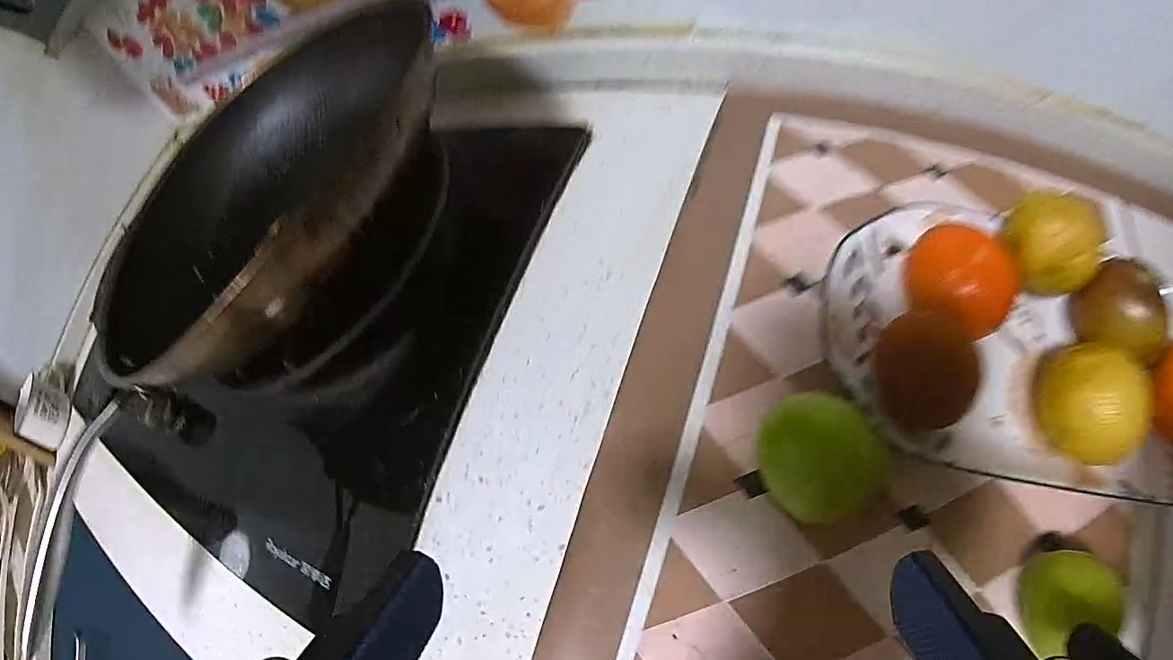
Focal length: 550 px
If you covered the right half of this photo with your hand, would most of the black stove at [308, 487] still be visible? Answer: yes
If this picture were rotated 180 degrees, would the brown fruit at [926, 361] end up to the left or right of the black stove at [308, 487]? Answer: left
